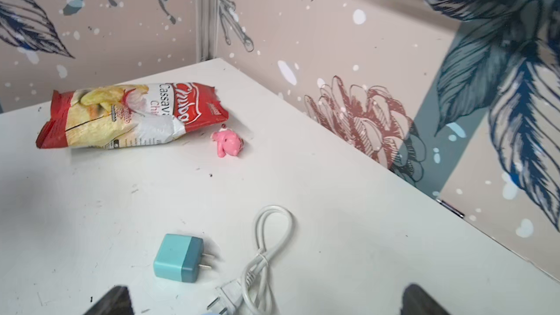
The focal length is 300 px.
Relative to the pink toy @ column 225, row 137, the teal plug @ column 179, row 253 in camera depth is closer.
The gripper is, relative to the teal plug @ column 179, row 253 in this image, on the right.
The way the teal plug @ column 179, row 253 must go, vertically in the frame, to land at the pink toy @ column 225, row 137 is up.
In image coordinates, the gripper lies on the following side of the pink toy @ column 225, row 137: right.
